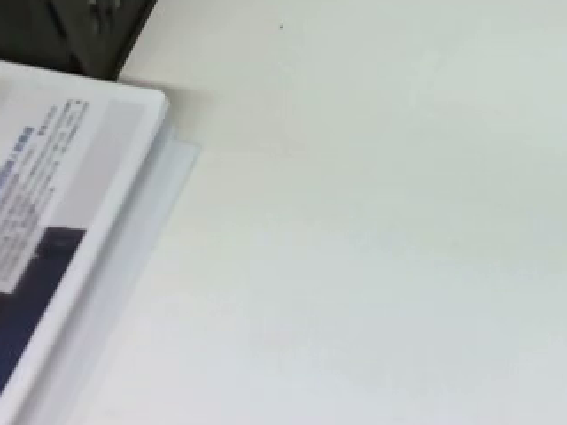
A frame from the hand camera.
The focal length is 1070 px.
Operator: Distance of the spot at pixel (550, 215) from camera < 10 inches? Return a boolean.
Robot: false
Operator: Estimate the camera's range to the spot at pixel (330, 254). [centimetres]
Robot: 48.6 centimetres
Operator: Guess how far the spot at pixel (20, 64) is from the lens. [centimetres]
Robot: 54.0 centimetres
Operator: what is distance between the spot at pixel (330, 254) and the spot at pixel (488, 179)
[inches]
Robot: 3.3 inches
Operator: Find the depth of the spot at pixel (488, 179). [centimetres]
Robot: 49.9 centimetres
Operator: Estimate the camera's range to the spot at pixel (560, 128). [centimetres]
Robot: 51.1 centimetres
